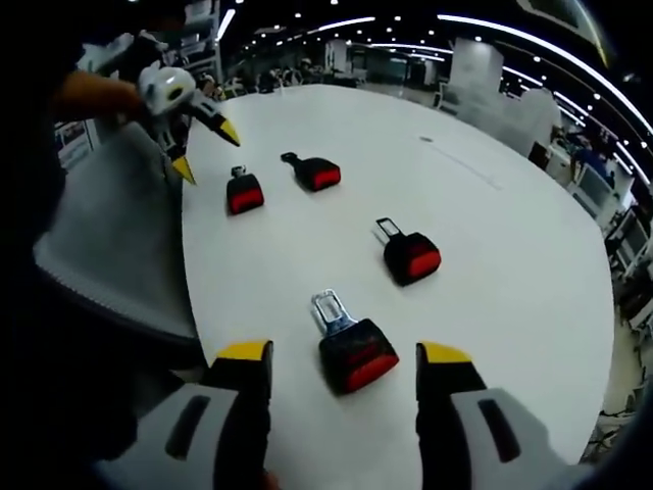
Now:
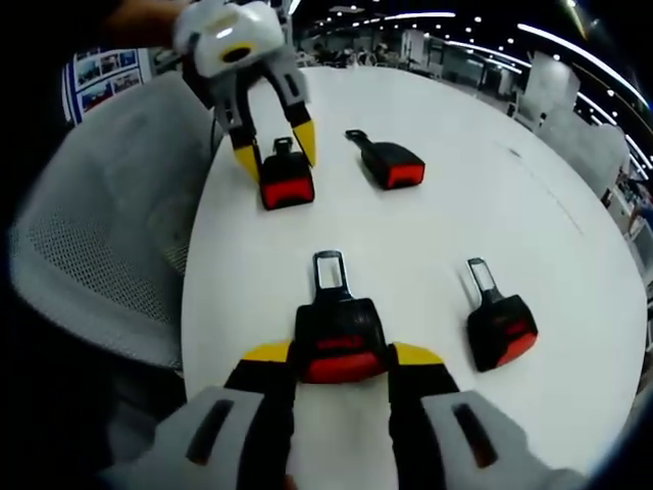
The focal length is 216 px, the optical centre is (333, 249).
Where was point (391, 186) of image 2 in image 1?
[318, 188]
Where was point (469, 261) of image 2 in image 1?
[378, 221]
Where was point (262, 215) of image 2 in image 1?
[232, 224]
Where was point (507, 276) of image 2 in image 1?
[414, 227]
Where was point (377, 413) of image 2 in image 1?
[337, 322]
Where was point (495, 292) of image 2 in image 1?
[400, 235]
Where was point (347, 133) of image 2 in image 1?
[282, 156]
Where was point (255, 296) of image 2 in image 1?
[241, 272]
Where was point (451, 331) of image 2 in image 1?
[374, 268]
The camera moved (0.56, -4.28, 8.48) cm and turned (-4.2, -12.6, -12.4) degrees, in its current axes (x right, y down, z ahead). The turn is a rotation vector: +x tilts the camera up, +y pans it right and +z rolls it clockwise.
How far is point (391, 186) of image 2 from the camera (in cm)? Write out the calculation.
Same point in image 1: (318, 188)
Lens distortion: small
Corrected for the turn = (318, 188) rotated by (4.2, 12.6, 12.4) degrees = (382, 173)
Parallax in y = 173 − 186 = -13 px
Pixels from centre = 173 − 249 = -76 px
Depth = (focal length × move down − pixels from centre × move ahead) / parallax = (216 × (-4.28) − (-76) × 8.48) / (-13) = (-924.48 − (-644.48)) / (-13) = -280 / (-13) = 21.5 cm
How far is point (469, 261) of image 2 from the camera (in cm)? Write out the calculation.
Same point in image 1: (378, 221)
Lens distortion: too large to triangulate
Estimated depth ≈ 15.0 cm
